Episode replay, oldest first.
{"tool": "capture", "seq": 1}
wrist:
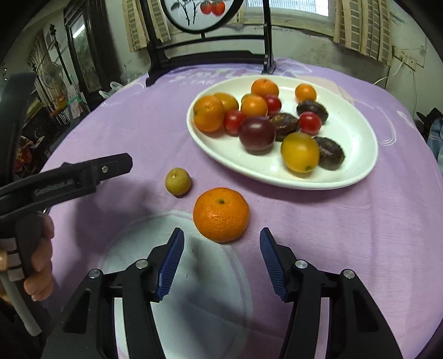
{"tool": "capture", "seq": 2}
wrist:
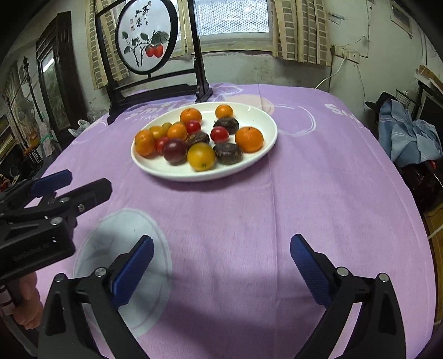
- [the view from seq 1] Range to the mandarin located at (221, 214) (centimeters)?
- 12.0 cm
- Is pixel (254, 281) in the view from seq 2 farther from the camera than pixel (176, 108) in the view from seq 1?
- No
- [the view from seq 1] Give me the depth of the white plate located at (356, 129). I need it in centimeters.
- 18.0 cm
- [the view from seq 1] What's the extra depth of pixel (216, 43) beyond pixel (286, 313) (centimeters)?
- 68.5 cm
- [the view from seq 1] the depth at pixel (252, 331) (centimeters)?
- 9.3 cm
